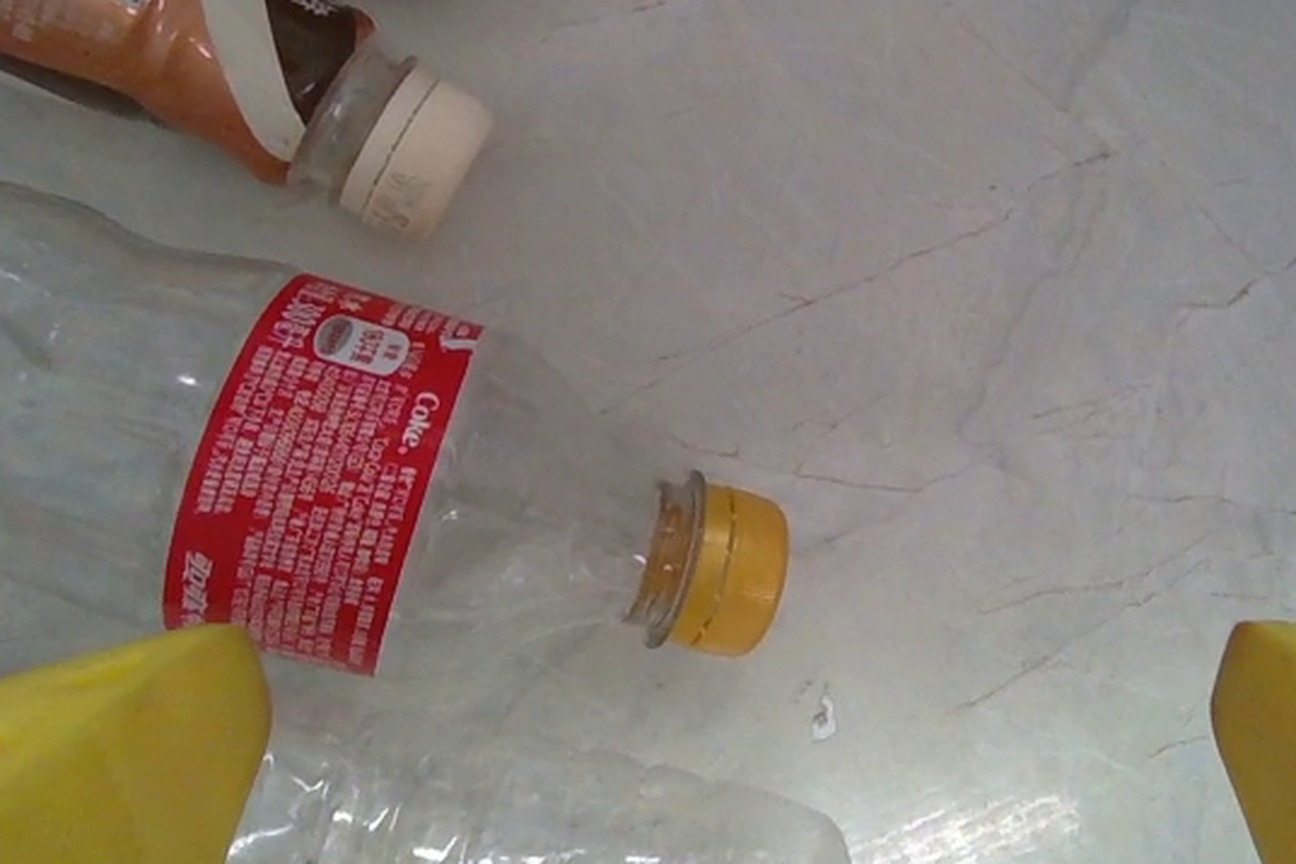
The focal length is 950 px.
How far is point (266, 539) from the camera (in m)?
0.131
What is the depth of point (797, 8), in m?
0.236
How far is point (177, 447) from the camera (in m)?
0.129
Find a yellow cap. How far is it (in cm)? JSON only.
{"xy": [722, 565], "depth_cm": 16.2}
